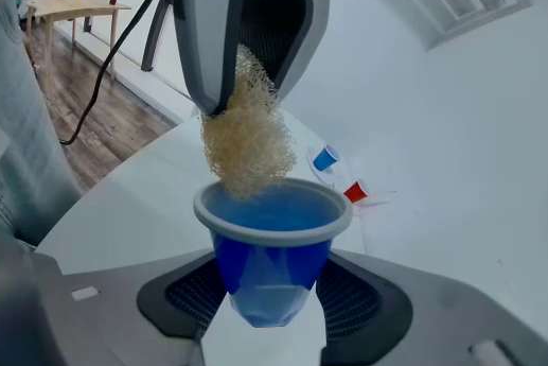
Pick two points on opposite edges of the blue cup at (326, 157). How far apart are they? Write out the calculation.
Real size ≈ 9.0 cm
Edge pixels: (316, 168), (335, 149)
Size in pixels = sqrt((335 - 316)^2 + (168 - 149)^2) = 27 px
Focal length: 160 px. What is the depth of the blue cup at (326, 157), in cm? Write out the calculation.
Distance from the camera = focal length * real size / size in pixels = 160 * 9.0 / 27 = 53.3 cm
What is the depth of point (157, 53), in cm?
125.3
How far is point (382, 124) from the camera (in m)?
0.710
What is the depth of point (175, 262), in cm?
7.4
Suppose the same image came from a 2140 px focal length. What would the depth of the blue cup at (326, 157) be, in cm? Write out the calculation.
Distance from the camera = focal length * real size / size in pixels = 2140 * 9.0 / 27 = 713.3 cm
